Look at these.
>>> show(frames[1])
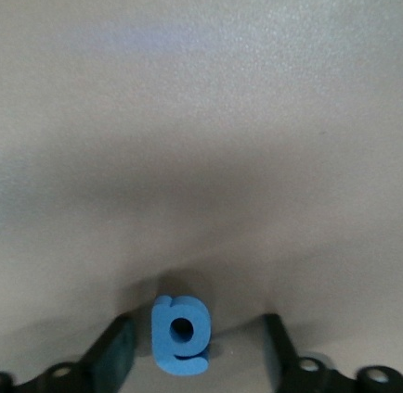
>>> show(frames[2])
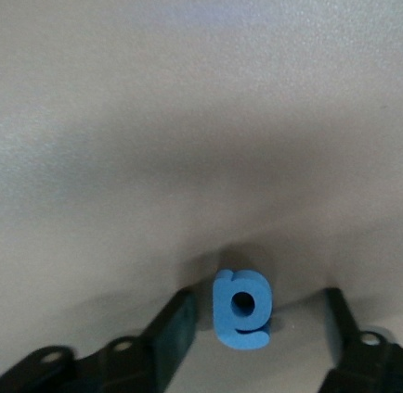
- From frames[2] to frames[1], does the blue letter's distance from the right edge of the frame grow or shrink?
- grow
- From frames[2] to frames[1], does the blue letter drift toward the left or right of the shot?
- left
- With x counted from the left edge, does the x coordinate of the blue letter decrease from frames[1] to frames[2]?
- no
